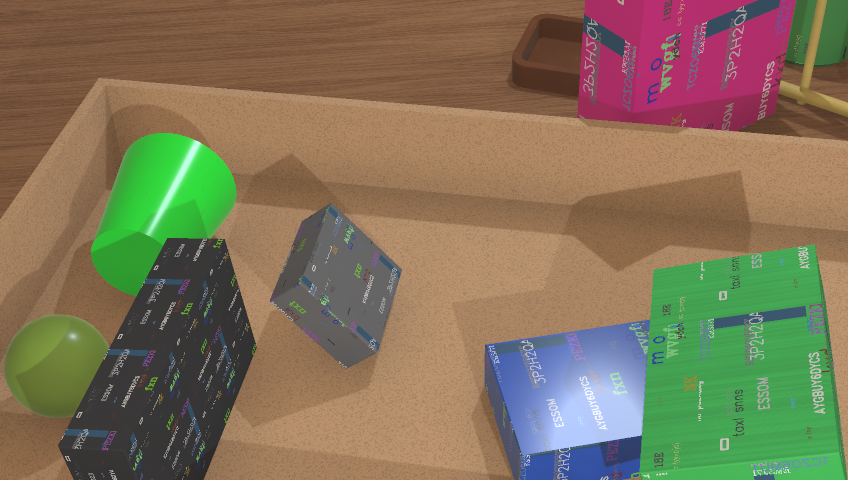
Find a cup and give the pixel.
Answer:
(159, 205)

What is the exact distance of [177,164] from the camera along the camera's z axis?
0.850 meters

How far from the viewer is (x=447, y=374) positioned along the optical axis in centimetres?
80.3

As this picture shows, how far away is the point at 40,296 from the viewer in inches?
34.21

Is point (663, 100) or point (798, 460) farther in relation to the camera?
point (663, 100)

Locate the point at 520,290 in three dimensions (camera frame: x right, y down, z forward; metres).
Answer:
(0.066, 0.035, 0.862)

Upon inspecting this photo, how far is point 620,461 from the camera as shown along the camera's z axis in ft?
2.370

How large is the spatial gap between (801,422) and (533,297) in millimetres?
272

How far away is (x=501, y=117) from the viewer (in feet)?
2.942

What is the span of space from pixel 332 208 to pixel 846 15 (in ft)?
1.616

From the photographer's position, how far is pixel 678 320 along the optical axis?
2.339 ft

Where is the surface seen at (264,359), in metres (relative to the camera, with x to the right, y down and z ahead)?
(-0.104, 0.078, 0.817)

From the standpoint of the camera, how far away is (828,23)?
104.1 centimetres

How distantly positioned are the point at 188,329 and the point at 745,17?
484 millimetres

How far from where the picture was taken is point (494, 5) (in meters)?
1.169

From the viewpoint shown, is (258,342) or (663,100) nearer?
(258,342)

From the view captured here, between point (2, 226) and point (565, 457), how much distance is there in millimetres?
392

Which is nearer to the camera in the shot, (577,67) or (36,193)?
(36,193)
